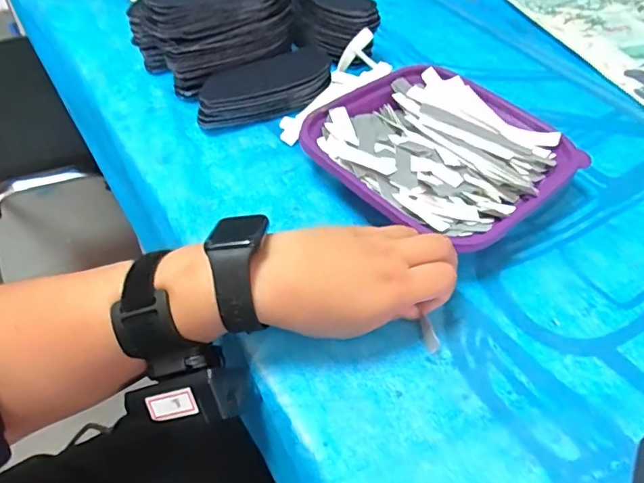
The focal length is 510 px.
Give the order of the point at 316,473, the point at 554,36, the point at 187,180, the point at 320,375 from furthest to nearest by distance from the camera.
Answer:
the point at 554,36 > the point at 187,180 > the point at 320,375 > the point at 316,473

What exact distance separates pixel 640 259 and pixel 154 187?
39.3 cm

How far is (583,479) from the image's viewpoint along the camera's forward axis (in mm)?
286

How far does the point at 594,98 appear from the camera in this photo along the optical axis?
1.830 feet

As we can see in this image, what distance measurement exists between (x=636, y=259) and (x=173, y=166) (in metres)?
0.382

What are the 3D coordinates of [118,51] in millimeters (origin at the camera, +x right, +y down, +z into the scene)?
(-216, -202, 540)

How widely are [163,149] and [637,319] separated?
395 millimetres

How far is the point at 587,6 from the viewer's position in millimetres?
728

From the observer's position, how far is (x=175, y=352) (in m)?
0.295

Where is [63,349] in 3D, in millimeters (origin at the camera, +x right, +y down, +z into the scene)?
(-148, 62, 292)

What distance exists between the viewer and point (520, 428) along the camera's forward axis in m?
0.301

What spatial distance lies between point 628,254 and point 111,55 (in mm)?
524

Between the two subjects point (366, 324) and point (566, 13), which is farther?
point (566, 13)

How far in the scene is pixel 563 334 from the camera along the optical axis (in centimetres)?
35.0

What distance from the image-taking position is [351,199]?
41.6 cm

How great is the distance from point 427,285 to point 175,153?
0.821ft

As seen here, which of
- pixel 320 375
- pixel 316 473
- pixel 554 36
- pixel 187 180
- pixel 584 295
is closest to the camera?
pixel 316 473

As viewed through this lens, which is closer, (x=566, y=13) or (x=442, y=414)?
(x=442, y=414)

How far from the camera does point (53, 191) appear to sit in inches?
36.10

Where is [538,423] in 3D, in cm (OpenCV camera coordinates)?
(12.9, 10.9, 30.4)

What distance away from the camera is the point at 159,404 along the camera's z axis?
0.296 metres

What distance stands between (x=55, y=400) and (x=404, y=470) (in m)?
0.211

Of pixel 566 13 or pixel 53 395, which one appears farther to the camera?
pixel 566 13
